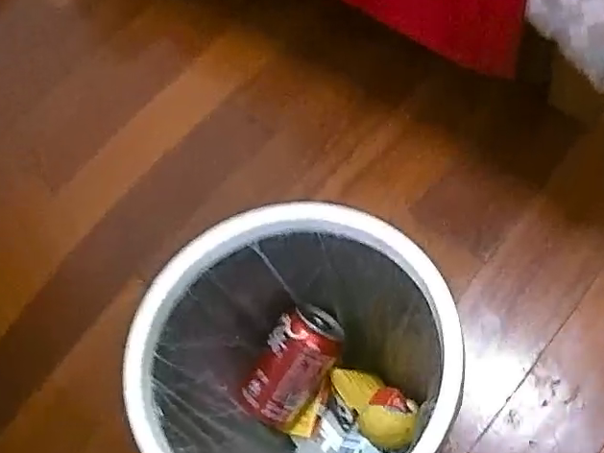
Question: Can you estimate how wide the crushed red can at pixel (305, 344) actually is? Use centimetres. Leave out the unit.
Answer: 6.2

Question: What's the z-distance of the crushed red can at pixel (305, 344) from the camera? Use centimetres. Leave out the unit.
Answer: 54.8

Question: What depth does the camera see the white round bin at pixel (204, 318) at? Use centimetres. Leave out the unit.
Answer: 50.5

